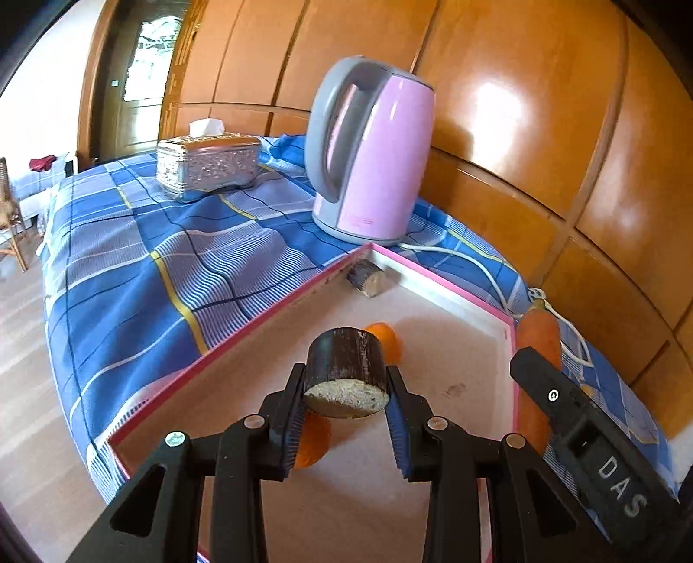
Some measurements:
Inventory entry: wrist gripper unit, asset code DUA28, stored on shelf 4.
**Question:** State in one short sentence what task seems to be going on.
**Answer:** A gripper is picking up or placing a cut dark-skinned chunk over a tray.

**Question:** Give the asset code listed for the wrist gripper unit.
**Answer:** DUA28

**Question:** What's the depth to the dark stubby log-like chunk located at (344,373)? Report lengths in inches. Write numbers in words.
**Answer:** Four inches

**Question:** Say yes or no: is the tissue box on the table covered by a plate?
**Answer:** No, there is no plate covering the tissue box.

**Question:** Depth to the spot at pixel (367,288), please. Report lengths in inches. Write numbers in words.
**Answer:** Ten inches

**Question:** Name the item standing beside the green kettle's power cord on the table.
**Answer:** The kettle is pink and grey, not green.

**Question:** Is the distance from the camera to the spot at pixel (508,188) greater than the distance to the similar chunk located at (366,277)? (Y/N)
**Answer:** Y

